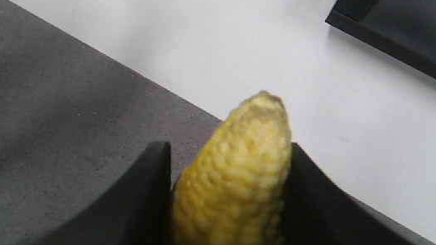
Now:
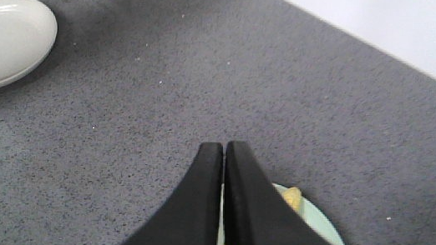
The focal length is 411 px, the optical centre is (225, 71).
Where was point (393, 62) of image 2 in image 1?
[203, 114]
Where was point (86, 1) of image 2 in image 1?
out of view
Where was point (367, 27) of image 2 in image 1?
[181, 85]
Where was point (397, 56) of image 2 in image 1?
[206, 109]
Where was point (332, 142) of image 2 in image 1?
hidden
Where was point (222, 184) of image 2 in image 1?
on the gripper
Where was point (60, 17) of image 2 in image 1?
out of view
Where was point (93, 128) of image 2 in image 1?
out of view
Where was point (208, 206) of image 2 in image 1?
on the gripper
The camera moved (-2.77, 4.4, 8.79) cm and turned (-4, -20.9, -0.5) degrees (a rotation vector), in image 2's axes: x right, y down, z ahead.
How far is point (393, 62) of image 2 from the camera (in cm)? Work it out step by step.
Match in image 1: (203, 114)
Lens distortion: small
With the camera's turn undone = (203, 114) rotated by (4, 20.9, 0.5) degrees = (357, 87)
Disparity in x = 357 - 393 = -36 px
Pixels from centre = 357 - 225 = 132 px
Depth = (focal length * move right - pixels from centre * move ahead) / disparity = (411 * (-2.77) - 132 * 8.79) / (-36) = (-1138.47 - 1160.28) / (-36) = -2298.75 / (-36) = 63.9 cm
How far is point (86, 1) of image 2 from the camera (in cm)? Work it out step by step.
Match in image 1: out of view, so can't triangulate
Estimated depth: about 71.1 cm
